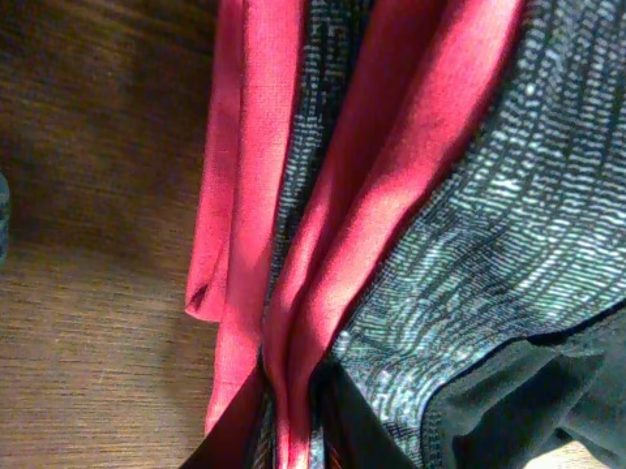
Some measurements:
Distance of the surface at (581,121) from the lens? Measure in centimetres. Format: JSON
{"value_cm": 7.1}
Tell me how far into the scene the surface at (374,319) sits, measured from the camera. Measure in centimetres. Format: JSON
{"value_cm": 8.7}
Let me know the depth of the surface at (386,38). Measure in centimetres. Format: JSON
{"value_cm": 7.0}
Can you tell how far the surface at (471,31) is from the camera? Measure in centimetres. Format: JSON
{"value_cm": 6.4}
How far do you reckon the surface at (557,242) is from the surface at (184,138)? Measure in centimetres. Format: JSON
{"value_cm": 7.5}
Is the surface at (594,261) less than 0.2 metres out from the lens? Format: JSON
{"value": true}
